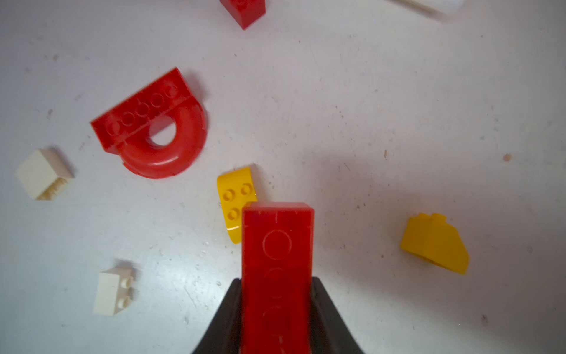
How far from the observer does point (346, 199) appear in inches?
7.46

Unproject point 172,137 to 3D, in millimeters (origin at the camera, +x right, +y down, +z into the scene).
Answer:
(-107, -38, 211)

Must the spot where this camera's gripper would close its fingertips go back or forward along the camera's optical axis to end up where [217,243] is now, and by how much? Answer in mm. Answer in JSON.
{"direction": "forward", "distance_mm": 96}

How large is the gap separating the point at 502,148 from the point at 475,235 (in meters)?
0.084

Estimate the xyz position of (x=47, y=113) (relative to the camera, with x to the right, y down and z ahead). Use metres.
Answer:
(-0.255, -0.067, 0.223)

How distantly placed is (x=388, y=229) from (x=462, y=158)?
0.316 feet

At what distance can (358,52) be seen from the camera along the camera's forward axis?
8.32 inches

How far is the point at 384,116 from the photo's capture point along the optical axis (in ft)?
0.654

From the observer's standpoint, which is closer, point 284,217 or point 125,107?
point 284,217

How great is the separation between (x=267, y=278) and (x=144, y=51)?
0.879 feet

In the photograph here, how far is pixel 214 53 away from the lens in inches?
8.73

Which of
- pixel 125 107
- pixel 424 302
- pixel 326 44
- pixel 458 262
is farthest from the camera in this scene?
pixel 326 44

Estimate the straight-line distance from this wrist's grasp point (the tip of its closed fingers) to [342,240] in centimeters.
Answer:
11.0

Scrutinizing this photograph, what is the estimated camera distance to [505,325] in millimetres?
167

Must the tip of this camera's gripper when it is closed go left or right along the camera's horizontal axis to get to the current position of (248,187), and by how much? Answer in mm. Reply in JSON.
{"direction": "left", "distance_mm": 22}

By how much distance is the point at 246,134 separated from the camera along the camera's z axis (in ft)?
0.675

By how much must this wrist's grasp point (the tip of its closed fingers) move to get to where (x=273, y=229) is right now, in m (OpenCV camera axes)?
(-0.001, -0.029, -0.008)

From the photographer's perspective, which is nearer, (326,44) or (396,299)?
(396,299)

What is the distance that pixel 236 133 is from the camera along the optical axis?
0.207 m

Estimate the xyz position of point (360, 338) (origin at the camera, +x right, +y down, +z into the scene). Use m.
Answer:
(0.076, 0.131, 0.172)

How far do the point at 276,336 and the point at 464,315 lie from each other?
19.0 cm

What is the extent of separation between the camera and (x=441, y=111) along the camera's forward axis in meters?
0.197

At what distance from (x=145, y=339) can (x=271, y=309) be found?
174 millimetres

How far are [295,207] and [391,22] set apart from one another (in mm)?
241

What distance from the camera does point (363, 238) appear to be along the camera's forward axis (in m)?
0.183

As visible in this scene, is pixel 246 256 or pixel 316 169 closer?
pixel 246 256

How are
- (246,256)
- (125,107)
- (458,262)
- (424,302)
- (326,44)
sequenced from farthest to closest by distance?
1. (326,44)
2. (125,107)
3. (424,302)
4. (458,262)
5. (246,256)
